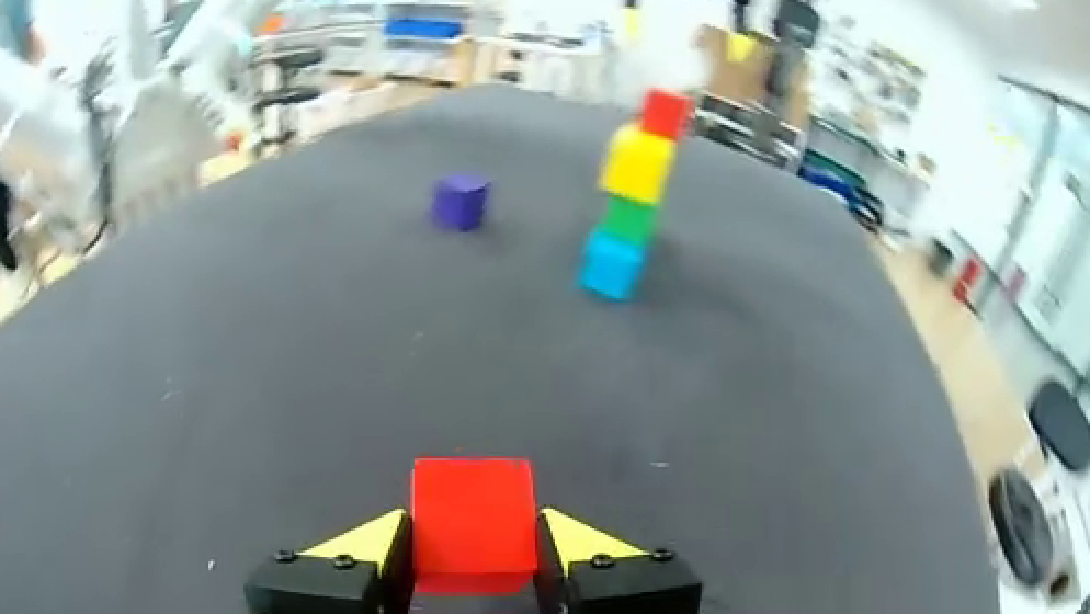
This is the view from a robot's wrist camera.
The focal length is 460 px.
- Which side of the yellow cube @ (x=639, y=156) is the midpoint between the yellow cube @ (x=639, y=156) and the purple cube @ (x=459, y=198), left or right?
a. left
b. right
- a. left
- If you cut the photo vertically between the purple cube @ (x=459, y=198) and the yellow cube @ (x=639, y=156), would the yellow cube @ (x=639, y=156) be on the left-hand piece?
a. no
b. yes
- a. no
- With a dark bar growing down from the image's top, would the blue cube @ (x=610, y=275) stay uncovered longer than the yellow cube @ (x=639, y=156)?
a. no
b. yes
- b. yes
